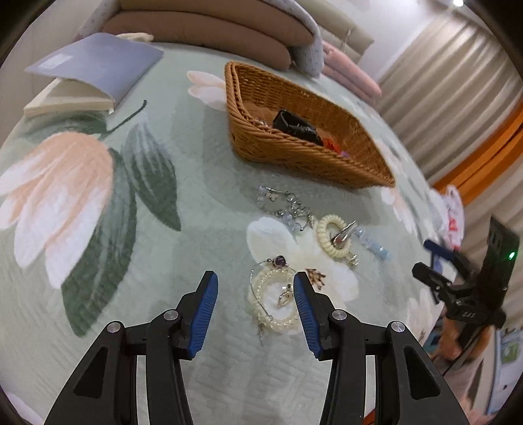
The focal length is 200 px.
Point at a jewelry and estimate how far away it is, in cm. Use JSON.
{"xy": [295, 210], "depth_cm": 22.0}
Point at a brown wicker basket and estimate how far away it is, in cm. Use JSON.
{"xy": [257, 93], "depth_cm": 27.7}
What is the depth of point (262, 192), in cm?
21.3
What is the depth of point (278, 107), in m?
0.301
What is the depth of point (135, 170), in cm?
15.7
